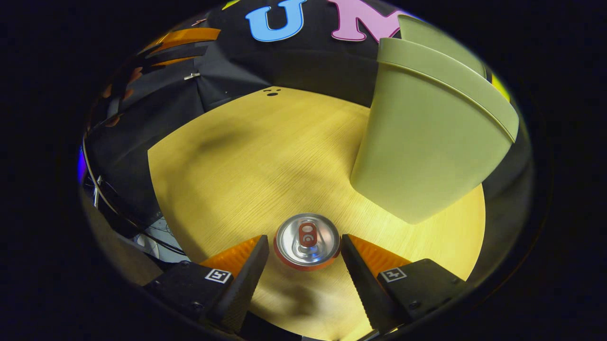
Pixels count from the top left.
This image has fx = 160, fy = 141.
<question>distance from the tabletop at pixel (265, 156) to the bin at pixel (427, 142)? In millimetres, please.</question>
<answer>roughly 303 mm</answer>
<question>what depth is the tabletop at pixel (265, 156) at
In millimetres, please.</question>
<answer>roughly 330 mm</answer>
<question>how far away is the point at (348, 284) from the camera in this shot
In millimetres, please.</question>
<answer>roughly 156 mm</answer>
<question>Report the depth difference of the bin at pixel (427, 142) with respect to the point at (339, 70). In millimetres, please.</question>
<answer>roughly -290 mm</answer>
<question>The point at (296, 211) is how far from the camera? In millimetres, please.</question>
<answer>roughly 244 mm</answer>
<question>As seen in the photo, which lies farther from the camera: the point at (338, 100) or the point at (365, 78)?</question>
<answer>the point at (338, 100)</answer>
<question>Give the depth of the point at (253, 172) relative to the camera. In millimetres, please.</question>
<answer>roughly 300 mm</answer>
